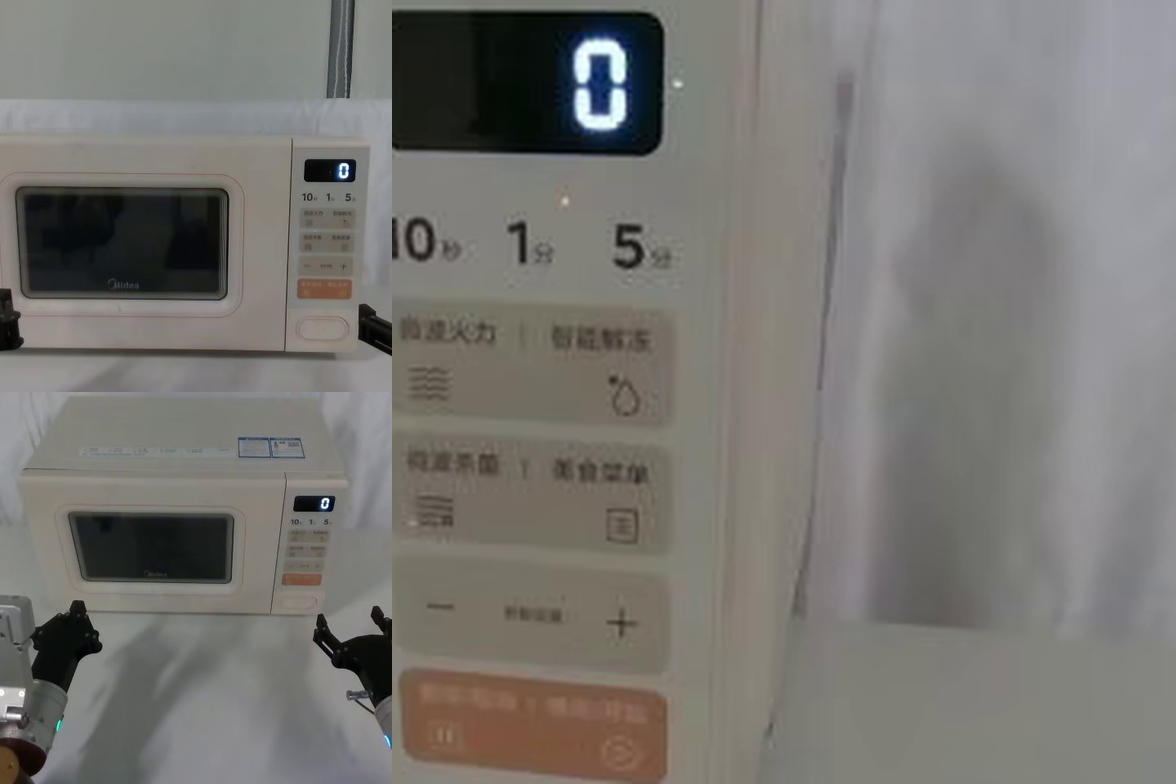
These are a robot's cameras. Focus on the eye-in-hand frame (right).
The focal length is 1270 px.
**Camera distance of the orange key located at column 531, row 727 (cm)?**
27.2 cm

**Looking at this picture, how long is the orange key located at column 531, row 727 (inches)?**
2.3 in

